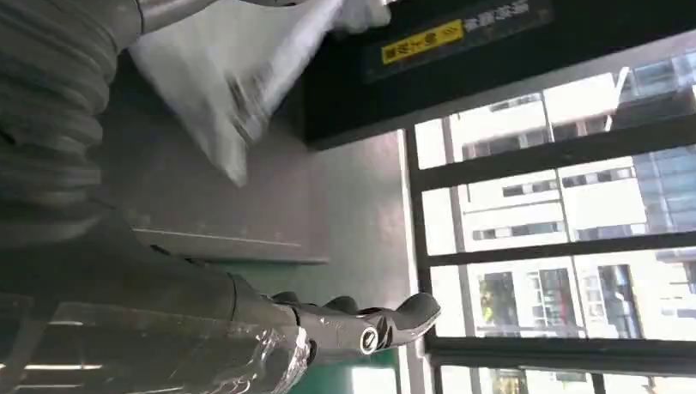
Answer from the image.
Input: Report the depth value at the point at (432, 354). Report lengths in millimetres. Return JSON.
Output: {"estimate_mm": 2341}
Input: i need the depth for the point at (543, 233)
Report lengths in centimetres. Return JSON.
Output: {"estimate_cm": 224.2}
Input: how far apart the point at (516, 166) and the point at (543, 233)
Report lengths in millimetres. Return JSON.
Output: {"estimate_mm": 445}
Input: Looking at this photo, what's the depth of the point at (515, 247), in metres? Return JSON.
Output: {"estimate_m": 2.258}
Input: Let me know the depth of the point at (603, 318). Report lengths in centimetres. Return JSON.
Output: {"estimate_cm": 198.7}
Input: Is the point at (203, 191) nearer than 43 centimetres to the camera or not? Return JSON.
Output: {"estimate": true}
